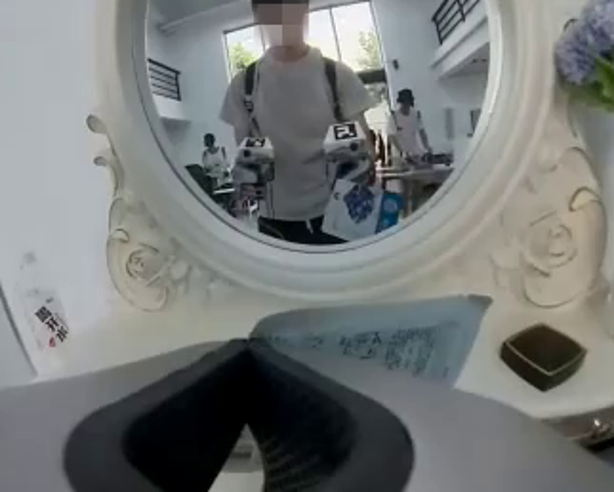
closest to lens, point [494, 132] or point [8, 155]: Point [494, 132]
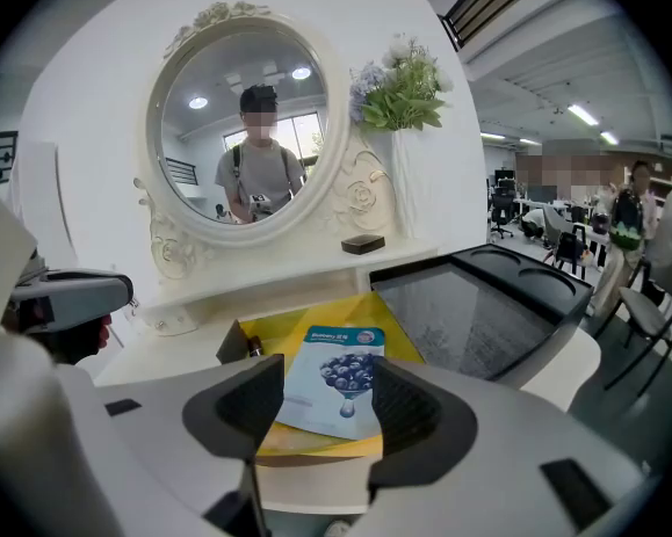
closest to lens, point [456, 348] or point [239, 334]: Point [456, 348]
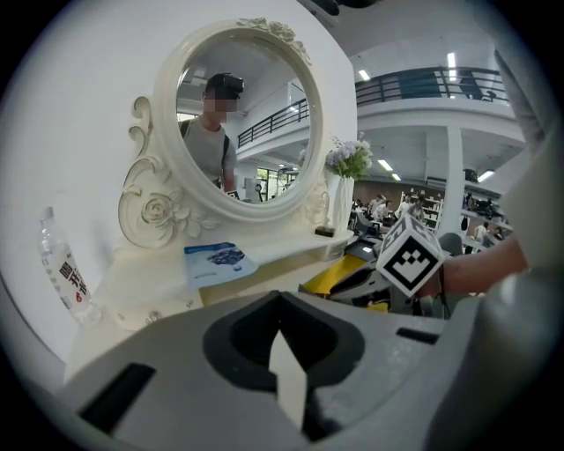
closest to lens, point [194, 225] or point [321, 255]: Point [194, 225]
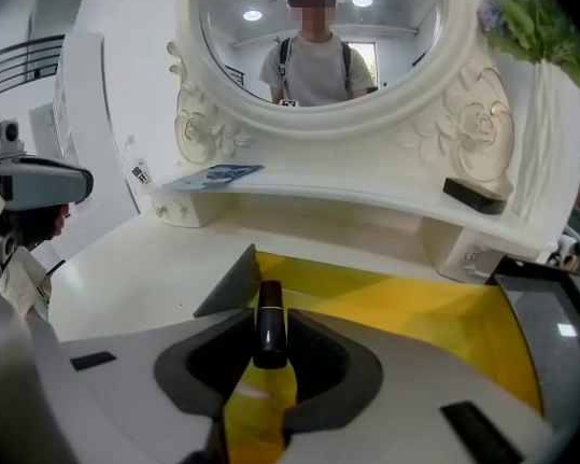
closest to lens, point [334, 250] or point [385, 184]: Point [385, 184]
